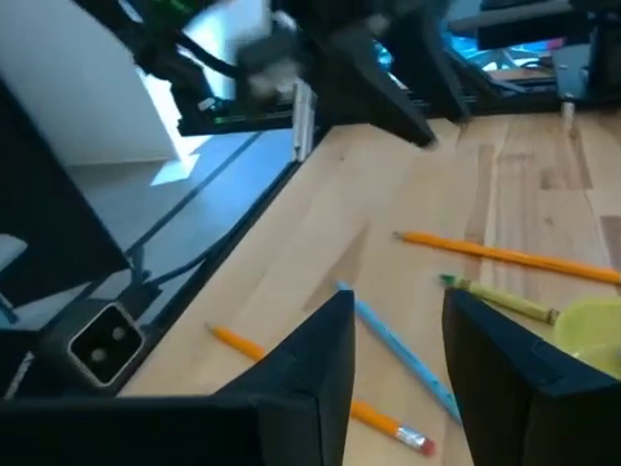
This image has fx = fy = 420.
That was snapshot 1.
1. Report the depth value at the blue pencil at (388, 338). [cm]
27.0 centimetres
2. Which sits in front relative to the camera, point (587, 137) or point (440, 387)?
Point (440, 387)
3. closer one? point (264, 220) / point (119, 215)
Point (264, 220)
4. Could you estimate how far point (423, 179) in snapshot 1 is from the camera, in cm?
42.6 centimetres
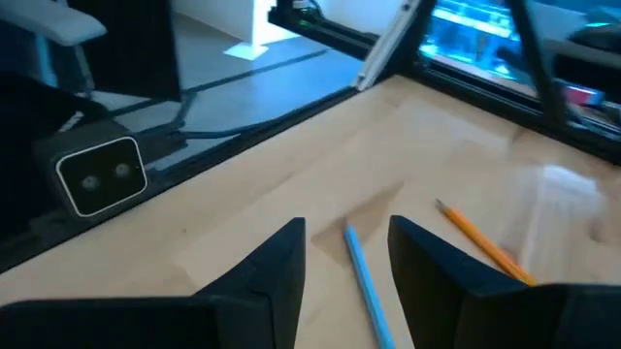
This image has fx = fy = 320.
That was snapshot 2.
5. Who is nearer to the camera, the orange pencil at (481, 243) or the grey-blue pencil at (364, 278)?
The grey-blue pencil
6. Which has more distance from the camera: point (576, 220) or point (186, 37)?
Point (186, 37)
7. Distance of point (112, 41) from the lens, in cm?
151.8 centimetres
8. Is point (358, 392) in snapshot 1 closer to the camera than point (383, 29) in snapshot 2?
Yes
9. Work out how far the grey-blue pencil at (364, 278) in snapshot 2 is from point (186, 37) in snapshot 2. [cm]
286.5 centimetres
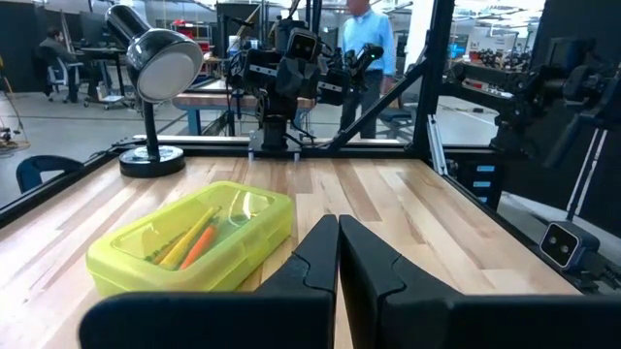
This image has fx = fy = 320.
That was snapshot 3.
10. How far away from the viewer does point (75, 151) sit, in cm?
285.6 centimetres
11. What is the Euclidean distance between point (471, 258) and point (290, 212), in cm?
24.2 centimetres
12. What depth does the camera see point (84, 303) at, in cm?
31.3 centimetres
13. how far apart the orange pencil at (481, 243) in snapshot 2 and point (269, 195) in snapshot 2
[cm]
16.1 centimetres
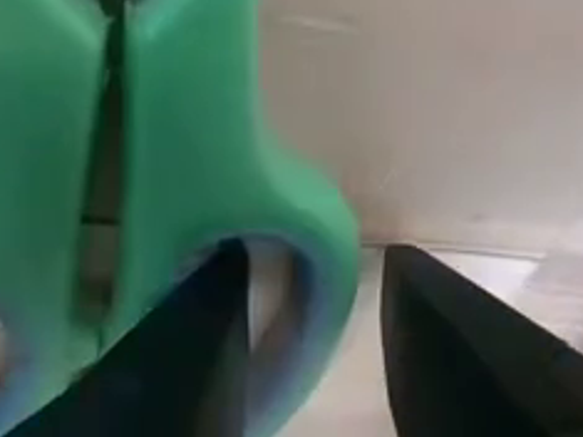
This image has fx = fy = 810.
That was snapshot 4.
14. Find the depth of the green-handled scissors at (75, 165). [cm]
8.4 centimetres
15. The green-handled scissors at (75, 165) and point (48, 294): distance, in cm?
2.0 centimetres
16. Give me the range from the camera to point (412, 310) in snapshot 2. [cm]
8.4 centimetres
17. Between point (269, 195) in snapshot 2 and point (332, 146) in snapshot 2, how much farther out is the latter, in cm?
6.3 centimetres
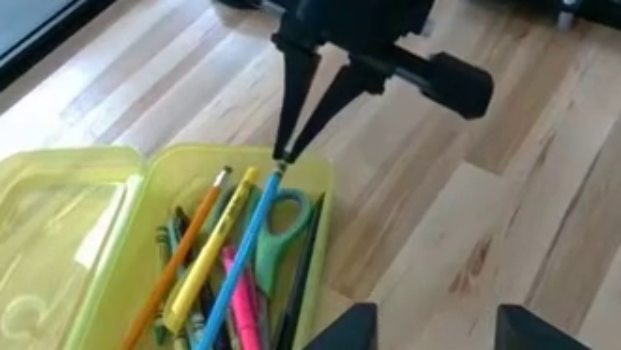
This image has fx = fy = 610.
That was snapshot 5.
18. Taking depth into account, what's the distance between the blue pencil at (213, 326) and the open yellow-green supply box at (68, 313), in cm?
12.2 centimetres
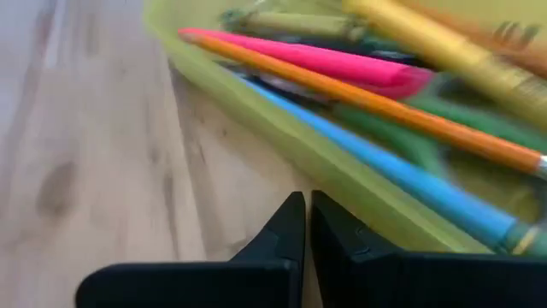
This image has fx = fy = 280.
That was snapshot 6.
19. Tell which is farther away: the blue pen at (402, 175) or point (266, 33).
Point (266, 33)
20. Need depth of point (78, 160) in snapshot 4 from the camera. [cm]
8.4 centimetres
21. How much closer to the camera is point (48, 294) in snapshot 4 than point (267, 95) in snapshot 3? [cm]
58.3 centimetres
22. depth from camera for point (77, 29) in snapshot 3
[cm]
404.0 centimetres
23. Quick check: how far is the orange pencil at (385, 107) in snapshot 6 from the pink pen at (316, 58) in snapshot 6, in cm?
3.8 centimetres
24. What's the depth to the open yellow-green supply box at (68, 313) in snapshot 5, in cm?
44.4 centimetres
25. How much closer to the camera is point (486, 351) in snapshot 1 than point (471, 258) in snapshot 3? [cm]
32.7 centimetres
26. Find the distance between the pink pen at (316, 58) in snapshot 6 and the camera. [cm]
12.5 centimetres
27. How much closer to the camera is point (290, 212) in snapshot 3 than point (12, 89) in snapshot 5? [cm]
17.8 centimetres
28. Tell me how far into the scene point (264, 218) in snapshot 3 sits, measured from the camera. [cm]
38.2 centimetres
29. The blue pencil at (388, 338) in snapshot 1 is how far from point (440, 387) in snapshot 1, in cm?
4.9 centimetres
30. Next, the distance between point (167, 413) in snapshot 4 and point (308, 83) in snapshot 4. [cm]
4.6 centimetres
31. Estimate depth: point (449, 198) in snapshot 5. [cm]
45.7 centimetres
